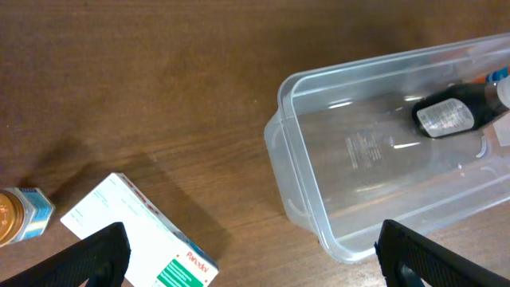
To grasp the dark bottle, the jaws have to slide right.
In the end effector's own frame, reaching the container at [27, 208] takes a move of 163 millimetres to the left, 50 millimetres down and 73 millimetres forward.
